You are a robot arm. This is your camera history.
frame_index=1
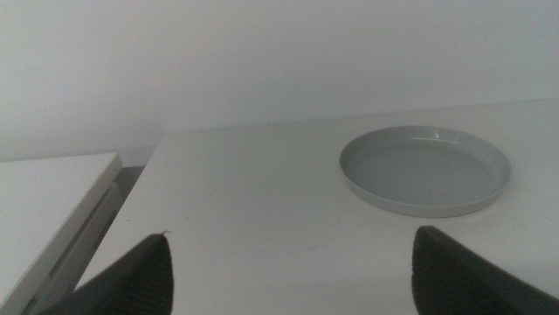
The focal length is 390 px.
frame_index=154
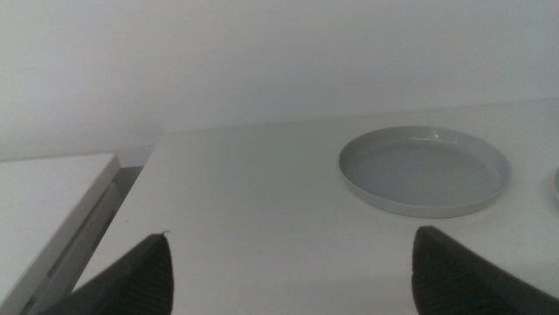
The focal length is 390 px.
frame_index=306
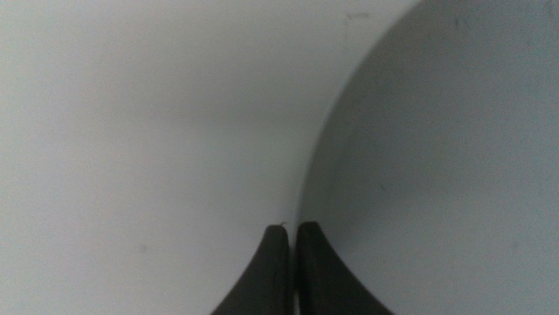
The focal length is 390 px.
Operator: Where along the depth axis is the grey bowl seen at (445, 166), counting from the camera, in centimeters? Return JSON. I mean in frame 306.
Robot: {"estimate_cm": 14.6}
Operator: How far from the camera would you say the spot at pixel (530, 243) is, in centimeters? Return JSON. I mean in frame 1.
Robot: {"estimate_cm": 36.3}
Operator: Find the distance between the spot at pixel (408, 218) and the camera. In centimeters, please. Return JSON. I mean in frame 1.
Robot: {"estimate_cm": 41.3}
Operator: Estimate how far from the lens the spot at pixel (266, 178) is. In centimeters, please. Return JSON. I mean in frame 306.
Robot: {"estimate_cm": 14.0}
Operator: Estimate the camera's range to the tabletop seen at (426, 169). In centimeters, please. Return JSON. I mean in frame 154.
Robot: {"estimate_cm": 48.8}
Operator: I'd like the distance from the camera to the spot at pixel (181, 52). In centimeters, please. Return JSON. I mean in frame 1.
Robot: {"estimate_cm": 59.8}
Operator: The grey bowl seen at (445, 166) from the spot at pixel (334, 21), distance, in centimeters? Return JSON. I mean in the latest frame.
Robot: {"estimate_cm": 6.7}
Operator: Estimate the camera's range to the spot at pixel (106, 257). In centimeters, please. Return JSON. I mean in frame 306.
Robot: {"estimate_cm": 13.2}
